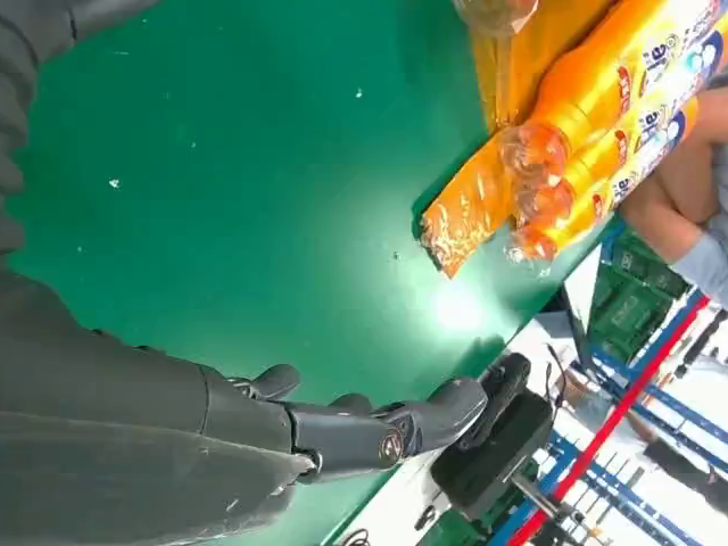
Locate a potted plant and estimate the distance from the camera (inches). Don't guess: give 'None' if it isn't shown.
None
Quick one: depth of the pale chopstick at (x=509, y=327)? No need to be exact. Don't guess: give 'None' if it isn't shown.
None
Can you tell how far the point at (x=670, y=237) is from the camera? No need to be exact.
Approx. 32 inches.
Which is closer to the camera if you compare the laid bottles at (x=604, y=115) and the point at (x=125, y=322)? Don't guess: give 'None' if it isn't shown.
The point at (x=125, y=322).
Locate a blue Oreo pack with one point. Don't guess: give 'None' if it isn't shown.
None
